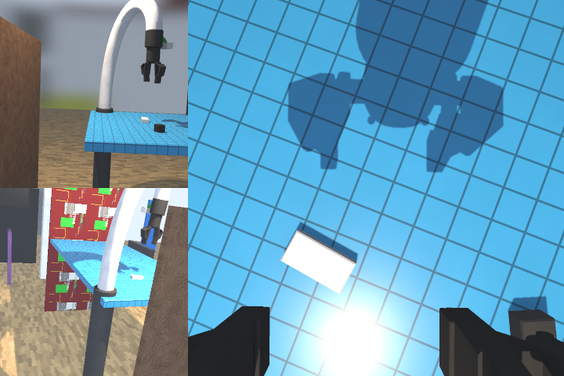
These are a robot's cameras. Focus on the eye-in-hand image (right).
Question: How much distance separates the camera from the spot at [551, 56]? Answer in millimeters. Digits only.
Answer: 308

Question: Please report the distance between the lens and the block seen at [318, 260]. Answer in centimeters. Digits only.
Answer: 28.1

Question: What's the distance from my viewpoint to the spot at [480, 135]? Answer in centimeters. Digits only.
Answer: 30.3

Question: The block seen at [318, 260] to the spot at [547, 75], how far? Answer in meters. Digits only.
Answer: 0.253

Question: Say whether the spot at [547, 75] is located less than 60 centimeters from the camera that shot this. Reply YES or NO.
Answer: YES

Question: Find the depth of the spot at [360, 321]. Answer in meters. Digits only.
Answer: 0.292

